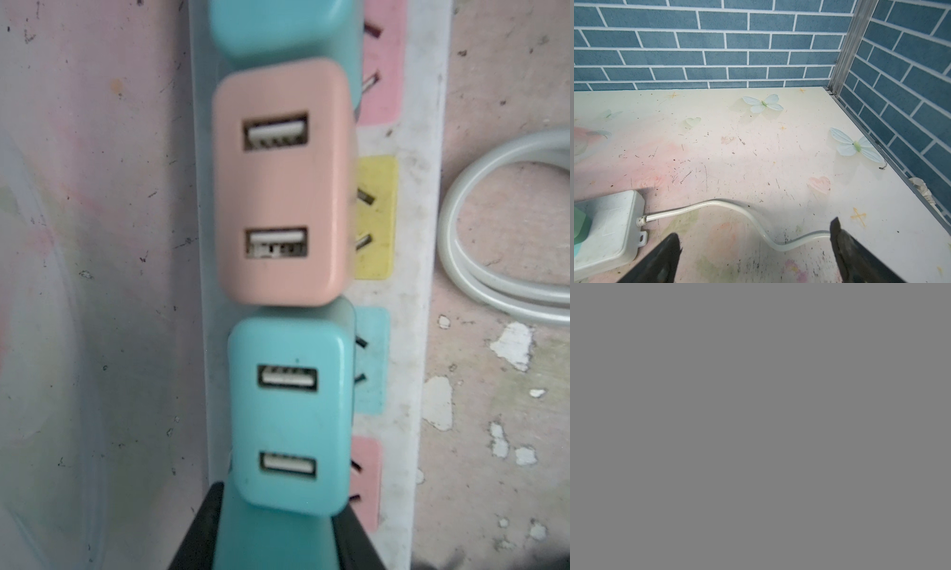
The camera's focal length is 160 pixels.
The vector from the table located at column 744, row 151 to the surface at column 755, row 28 has a length of 330 mm.
The vector from the surface at column 765, row 37 to the surface at column 759, row 151 has a length of 324 mm.
The vector from the surface at column 939, row 222 to the surface at column 721, row 135 has a length of 387 mm.
The vector from the surface at column 887, row 139 to the surface at column 578, row 182 has a length of 634 mm.
Looking through the camera, the surface at column 755, row 28 is about 441 mm away.
